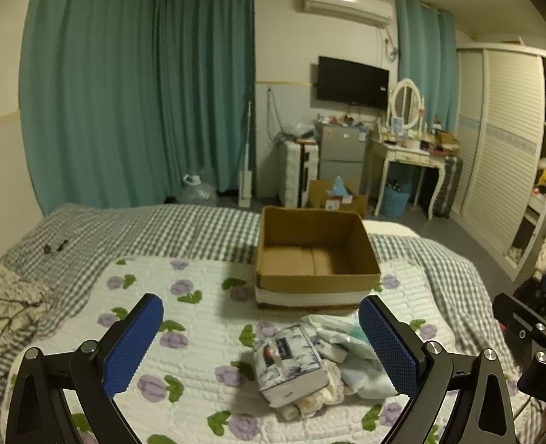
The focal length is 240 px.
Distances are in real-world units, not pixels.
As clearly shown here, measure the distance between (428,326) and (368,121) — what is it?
2.18 meters

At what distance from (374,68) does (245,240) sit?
7.156 ft

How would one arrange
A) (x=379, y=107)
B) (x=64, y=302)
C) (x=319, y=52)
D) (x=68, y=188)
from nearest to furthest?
(x=64, y=302) < (x=68, y=188) < (x=319, y=52) < (x=379, y=107)

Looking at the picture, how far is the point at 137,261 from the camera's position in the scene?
0.49m

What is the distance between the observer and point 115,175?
4.213ft

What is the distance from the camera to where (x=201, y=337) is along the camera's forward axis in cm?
35.9

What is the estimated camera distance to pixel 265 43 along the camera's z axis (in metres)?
1.71

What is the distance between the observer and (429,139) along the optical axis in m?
1.96

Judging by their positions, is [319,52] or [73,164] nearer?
[73,164]

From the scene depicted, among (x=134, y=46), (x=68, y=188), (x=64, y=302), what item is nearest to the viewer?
(x=64, y=302)

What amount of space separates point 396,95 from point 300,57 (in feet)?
3.29

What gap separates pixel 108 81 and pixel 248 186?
1565mm

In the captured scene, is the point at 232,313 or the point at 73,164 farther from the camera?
the point at 73,164

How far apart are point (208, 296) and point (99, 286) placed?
0.845ft

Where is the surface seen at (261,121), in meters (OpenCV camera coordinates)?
(-0.099, -0.945, 2.084)

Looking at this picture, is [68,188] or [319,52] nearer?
[68,188]

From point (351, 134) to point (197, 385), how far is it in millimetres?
1967

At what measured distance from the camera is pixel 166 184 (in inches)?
86.14

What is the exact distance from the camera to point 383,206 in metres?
2.12

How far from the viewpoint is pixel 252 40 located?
5.577 feet

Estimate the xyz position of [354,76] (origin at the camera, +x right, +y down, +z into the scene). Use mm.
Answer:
(772, -1349, 1806)

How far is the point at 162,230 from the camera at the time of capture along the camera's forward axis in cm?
59.4

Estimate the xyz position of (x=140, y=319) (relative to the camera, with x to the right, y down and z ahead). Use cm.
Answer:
(-5.5, 4.1, 8.2)
